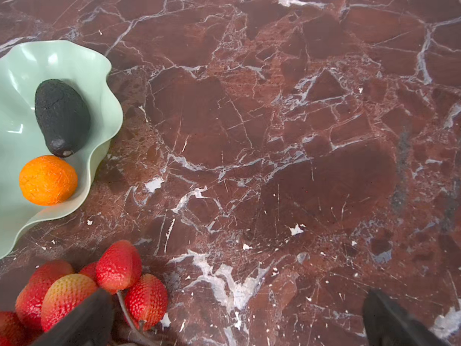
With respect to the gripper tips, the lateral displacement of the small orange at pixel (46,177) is 18.5 centimetres left.
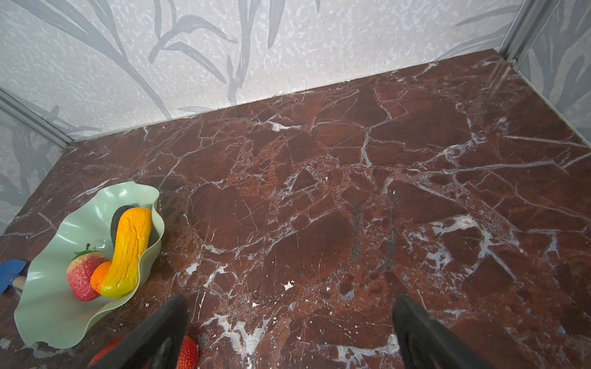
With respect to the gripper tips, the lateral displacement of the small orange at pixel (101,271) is 26.9 centimetres left.
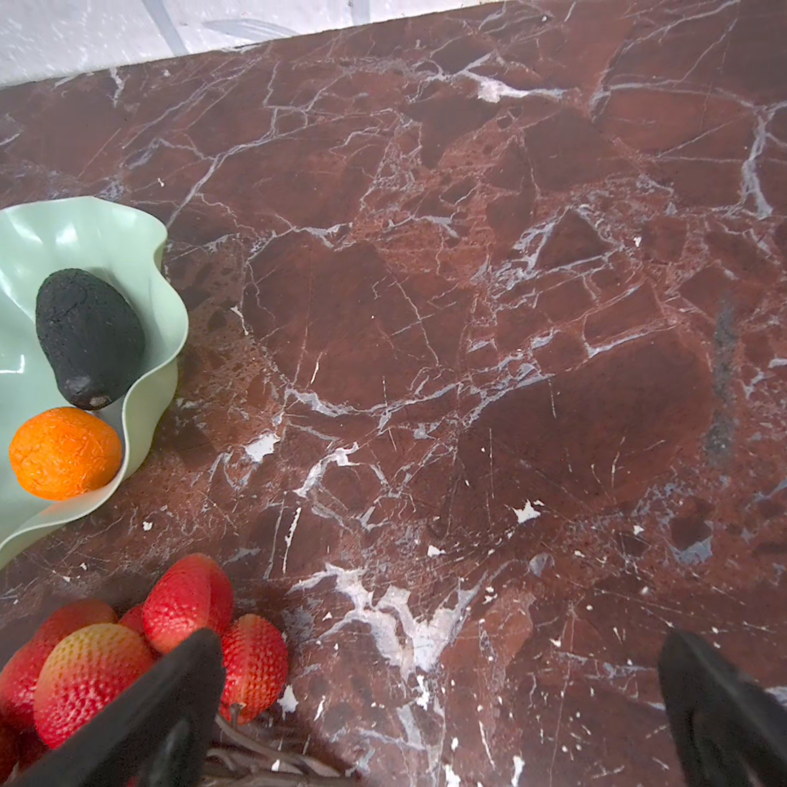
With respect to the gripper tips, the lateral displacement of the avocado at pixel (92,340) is 19.7 centimetres left.
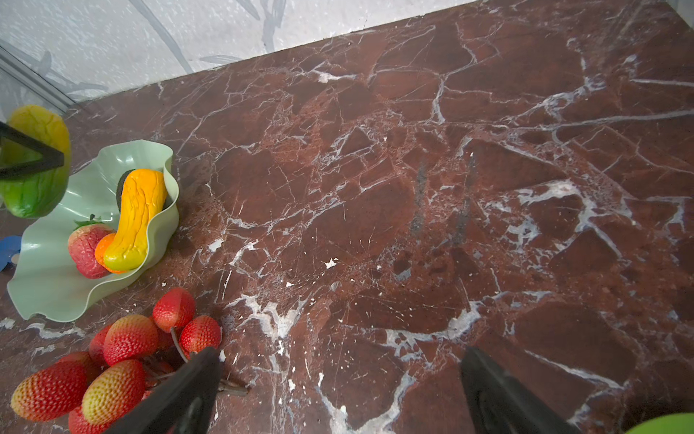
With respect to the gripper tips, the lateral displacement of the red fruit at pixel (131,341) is 17.4 centimetres left.
